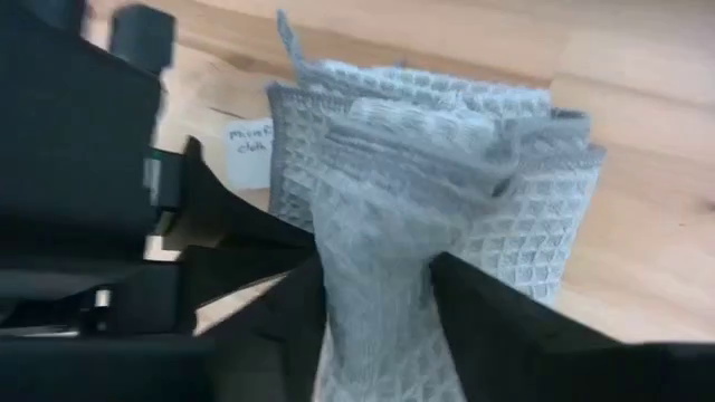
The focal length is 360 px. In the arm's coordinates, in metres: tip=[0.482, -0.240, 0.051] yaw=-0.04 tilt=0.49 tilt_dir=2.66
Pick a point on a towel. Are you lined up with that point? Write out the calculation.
Towel: at (391, 225)
Going straight down, the gripper lands at: (392, 264)
Gap right in the picture ≈ 0.002 m
Gap up in the picture ≈ 0.014 m
Picture right, in the arm's axes = (cos(yaw), sin(yaw)) = (cos(-0.04), sin(-0.04)) = (0.999, -0.040)
Picture up, in the arm's axes = (-sin(yaw), cos(yaw)) = (0.040, 0.999)
Move = gap right · picture right + gap up · picture up = 0.002 · (0.999, -0.040) + 0.014 · (0.040, 0.999) = (0.003, 0.014) m
New position = tip + move = (0.482, -0.240) + (0.003, 0.014) = (0.485, -0.226) m
Length of the move = √(0.003² + 0.014²) = 0.014 m
Lined up (within 0.02 m)? 0.014 < 0.02, so yes
